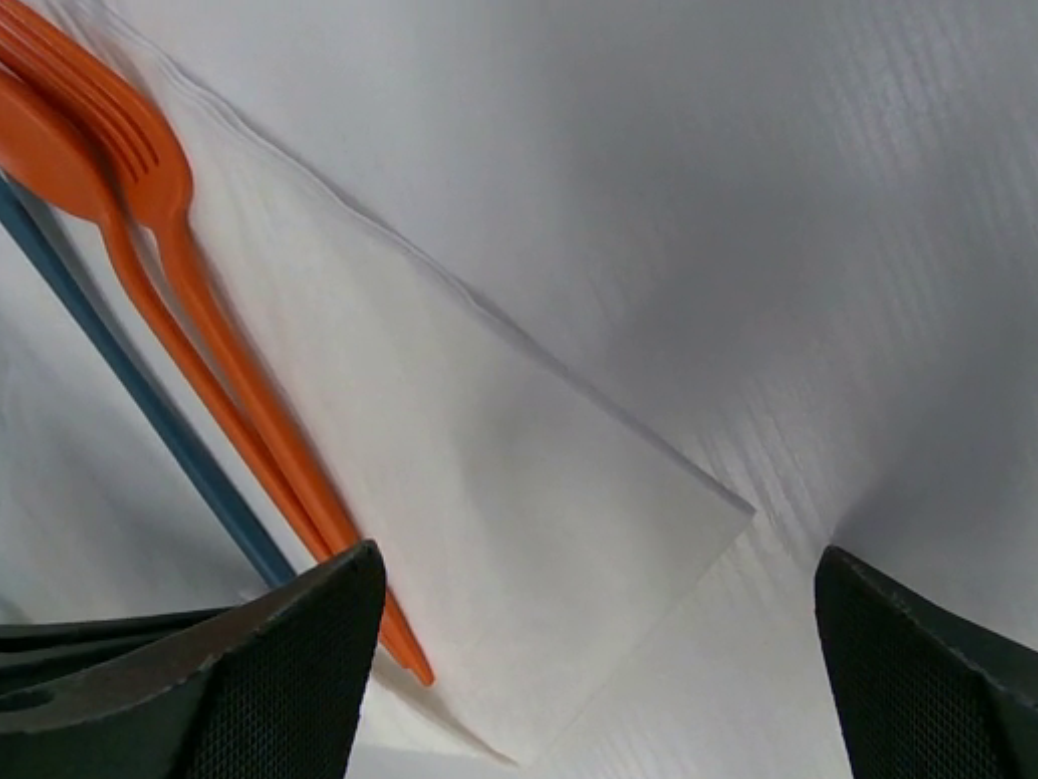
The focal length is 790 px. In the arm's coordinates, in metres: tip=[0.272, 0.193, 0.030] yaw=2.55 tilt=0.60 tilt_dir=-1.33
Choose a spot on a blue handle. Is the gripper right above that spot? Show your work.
Blue handle: pixel (51, 262)
Spot straight below the gripper: (640, 520)
Error right in the picture ≈ -0.168 m
Error up in the picture ≈ 0.038 m
Picture right, in the arm's axes = (cos(yaw), sin(yaw)) = (cos(2.55), sin(2.55)) = (-0.830, 0.558)
Picture up, in the arm's axes = (-sin(yaw), cos(yaw)) = (-0.558, -0.830)
Move = error right × picture right + error up × picture up = -0.168 × (-0.830, 0.558) + 0.038 × (-0.558, -0.830) = (0.118, -0.125) m
Goal = tip + move = (0.272, 0.193) + (0.118, -0.125) = (0.390, 0.068) m
Length of the move = √(0.118² + (-0.125)²) = 0.172 m
Lined up (within 0.02 m)? 0.172 ≥ 0.02, so no
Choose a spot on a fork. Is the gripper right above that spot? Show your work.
Fork: pixel (135, 135)
Spot straight below the gripper: (640, 520)
Error right in the picture ≈ -0.120 m
Error up in the picture ≈ 0.070 m
Picture right, in the arm's axes = (cos(yaw), sin(yaw)) = (cos(2.55), sin(2.55)) = (-0.830, 0.558)
Picture up, in the arm's axes = (-sin(yaw), cos(yaw)) = (-0.558, -0.830)
Move = error right × picture right + error up × picture up = -0.120 × (-0.830, 0.558) + 0.070 × (-0.558, -0.830) = (0.061, -0.125) m
Goal = tip + move = (0.272, 0.193) + (0.061, -0.125) = (0.333, 0.068) m
Length of the move = √(0.061² + (-0.125)²) = 0.139 m
Lined up (within 0.02 m)? 0.139 ≥ 0.02, so no
